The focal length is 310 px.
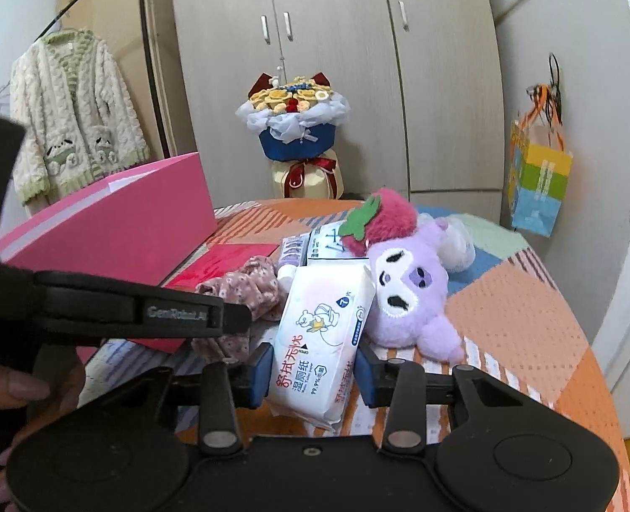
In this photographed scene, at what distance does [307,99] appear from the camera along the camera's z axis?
26.64 inches

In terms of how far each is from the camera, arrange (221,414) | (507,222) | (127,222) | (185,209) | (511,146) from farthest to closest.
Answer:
(507,222), (511,146), (185,209), (127,222), (221,414)

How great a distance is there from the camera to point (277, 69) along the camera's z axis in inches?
33.59

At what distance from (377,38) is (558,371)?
96.8cm

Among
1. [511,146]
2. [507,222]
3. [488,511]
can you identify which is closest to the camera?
[488,511]

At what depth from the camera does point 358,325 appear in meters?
0.131

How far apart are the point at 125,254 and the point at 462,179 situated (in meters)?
0.988

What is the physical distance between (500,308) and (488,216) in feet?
3.025

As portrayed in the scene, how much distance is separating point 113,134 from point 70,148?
21.1 cm

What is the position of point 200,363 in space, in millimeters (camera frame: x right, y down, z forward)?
(-77, 72, 191)

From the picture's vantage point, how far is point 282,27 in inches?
30.92

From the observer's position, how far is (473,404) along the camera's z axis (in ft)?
0.211

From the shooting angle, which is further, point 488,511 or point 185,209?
point 185,209

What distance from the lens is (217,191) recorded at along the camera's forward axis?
1.064 metres

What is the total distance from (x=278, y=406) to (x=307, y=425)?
2.1cm

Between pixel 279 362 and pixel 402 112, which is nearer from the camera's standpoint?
pixel 279 362

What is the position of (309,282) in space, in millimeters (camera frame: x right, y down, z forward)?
(-3, 13, 151)

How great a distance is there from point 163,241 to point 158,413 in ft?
0.922

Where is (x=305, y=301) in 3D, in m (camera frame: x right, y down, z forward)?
(-0.004, 0.021, 0.146)

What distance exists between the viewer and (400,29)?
2.447 ft

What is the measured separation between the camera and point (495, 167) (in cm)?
89.9

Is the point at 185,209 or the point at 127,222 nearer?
the point at 127,222

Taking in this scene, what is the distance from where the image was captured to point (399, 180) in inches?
38.43
